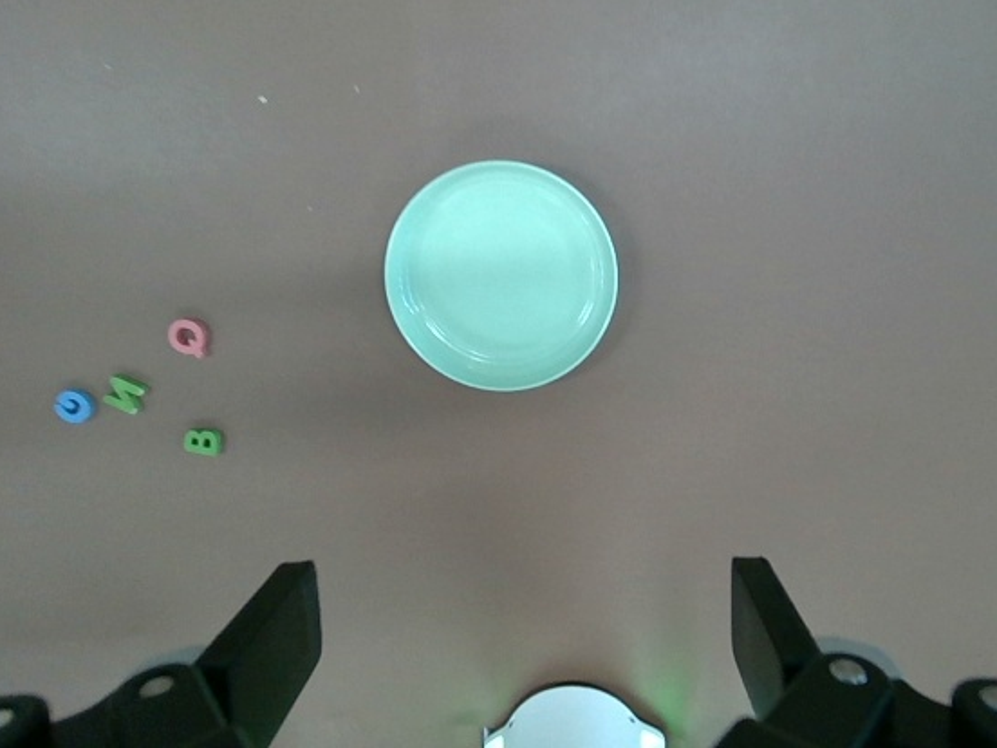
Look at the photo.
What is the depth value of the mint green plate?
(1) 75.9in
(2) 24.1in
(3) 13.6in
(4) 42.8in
(2)
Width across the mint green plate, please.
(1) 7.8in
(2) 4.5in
(1)
